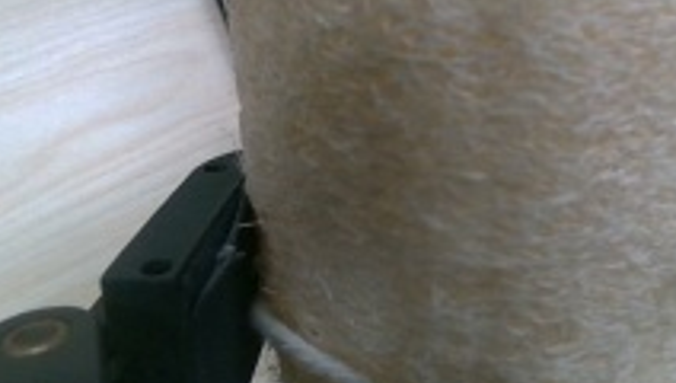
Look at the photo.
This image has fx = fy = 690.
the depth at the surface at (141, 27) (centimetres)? 23.6 centimeters.
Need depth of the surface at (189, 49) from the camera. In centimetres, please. 24.0 centimeters.
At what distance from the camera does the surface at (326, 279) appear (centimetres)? 6.9 centimeters.
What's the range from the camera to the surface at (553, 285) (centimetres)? 6.0 centimeters.
